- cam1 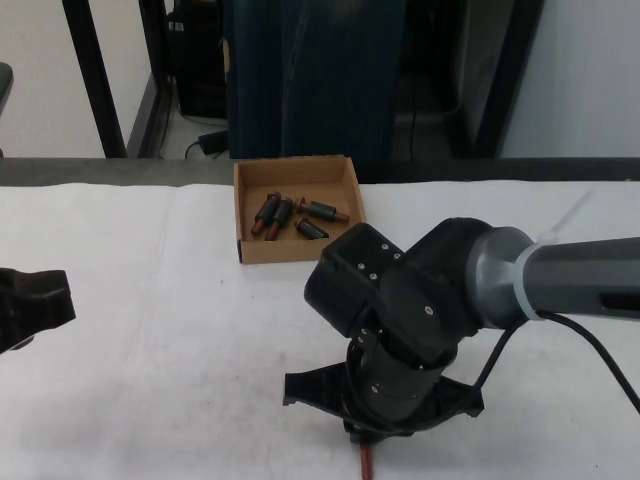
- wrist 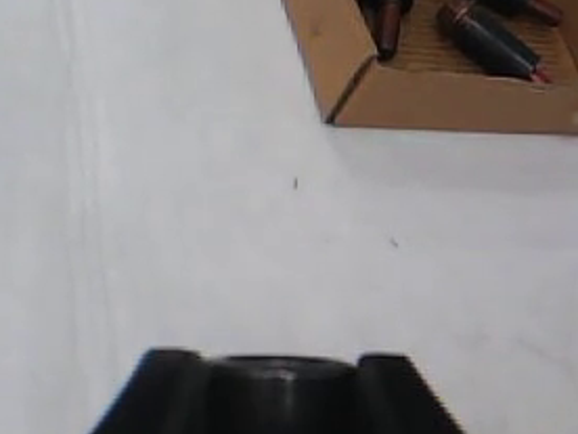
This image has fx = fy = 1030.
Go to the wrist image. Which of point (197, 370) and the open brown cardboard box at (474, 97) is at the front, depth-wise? point (197, 370)
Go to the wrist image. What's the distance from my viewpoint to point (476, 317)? about 372 mm
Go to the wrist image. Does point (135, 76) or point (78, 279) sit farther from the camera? point (135, 76)
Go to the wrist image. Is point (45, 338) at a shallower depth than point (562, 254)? yes
